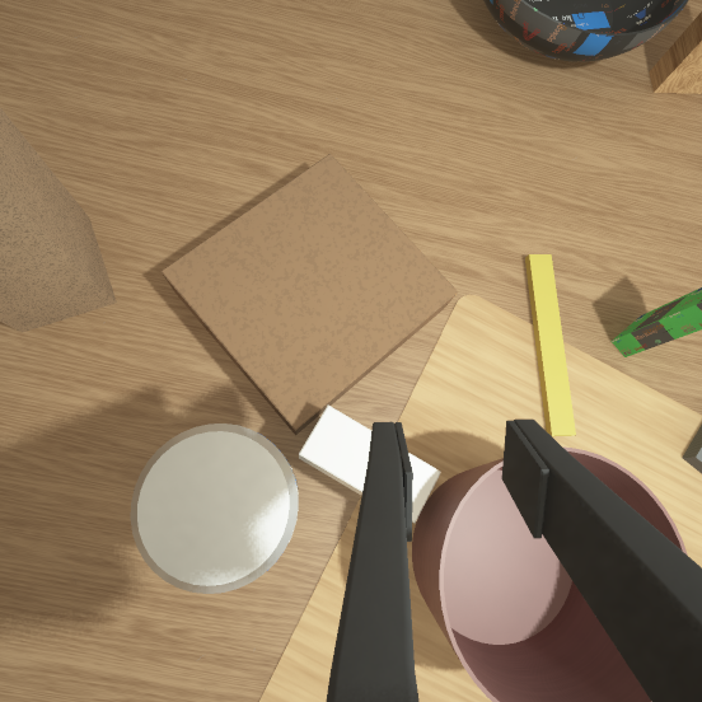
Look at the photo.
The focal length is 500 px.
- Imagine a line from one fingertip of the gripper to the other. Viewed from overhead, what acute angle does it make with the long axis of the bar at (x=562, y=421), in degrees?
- Approximately 89 degrees.
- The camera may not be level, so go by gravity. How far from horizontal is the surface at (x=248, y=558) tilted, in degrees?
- Approximately 0 degrees.
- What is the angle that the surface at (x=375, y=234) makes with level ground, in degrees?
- Approximately 0 degrees.
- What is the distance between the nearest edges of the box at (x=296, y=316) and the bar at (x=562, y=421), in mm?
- Approximately 69 millimeters.
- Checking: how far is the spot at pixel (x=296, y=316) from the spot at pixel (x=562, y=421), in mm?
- Approximately 202 millimeters.
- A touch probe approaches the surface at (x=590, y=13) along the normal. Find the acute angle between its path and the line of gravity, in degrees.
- Approximately 0 degrees.
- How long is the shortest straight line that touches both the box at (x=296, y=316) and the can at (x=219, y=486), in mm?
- Approximately 15 millimeters.
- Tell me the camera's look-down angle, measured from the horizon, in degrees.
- Approximately 75 degrees.
